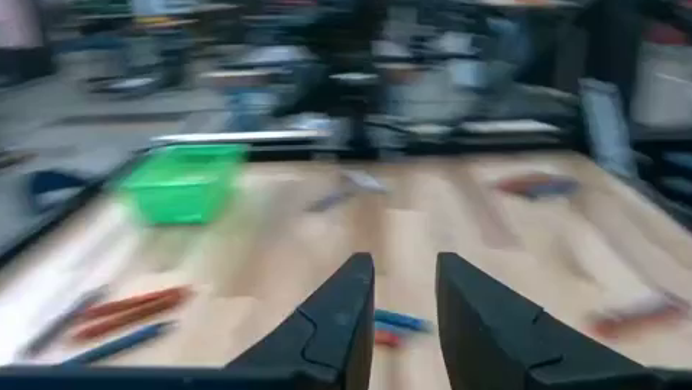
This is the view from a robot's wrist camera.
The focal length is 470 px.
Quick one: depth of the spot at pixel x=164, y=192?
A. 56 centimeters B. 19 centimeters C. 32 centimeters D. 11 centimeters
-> A.
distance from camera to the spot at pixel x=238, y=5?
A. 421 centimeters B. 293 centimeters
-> A.
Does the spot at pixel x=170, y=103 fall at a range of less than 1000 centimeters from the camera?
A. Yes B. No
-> A.
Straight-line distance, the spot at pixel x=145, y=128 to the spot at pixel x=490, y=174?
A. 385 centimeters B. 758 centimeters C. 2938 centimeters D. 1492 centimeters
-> A.
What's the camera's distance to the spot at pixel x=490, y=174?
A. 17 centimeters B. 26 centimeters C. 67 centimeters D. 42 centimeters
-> C.
